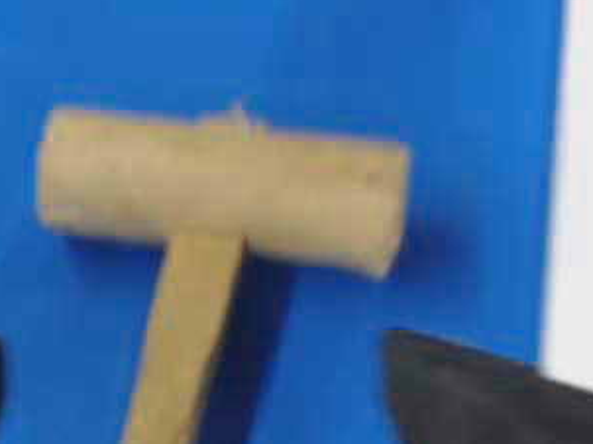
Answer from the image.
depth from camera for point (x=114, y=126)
36 cm.
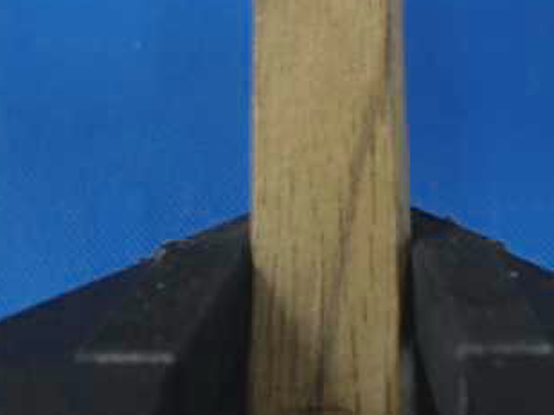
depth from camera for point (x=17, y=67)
27 cm.
